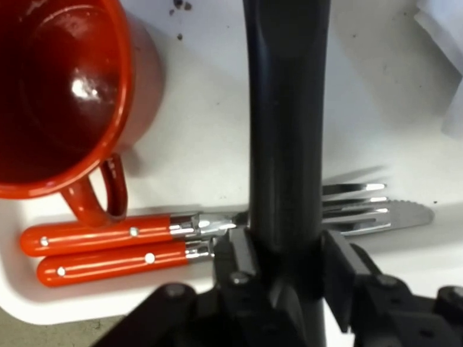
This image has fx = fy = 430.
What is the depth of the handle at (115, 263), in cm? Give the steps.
Physical size ≈ 8.5 cm
Opposite edges: (36, 274), (185, 255)
Apparent size = √((185 − 36)² + (274 − 255)²) = 150 px
Depth = focal length × physical size ÷ apparent size = 430 × 8.5 ÷ 150 = 24.4 cm
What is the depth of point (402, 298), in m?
0.12
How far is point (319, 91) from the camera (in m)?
0.14
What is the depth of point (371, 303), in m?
0.12
